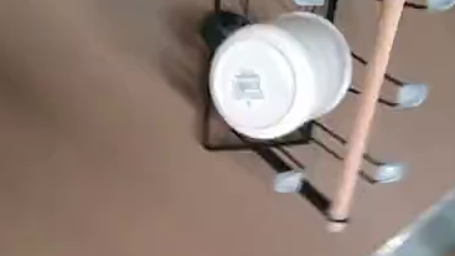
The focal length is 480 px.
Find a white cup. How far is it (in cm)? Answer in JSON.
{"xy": [280, 73], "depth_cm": 35.6}
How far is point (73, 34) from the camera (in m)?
0.444
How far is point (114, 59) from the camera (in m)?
0.466
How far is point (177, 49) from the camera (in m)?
0.479
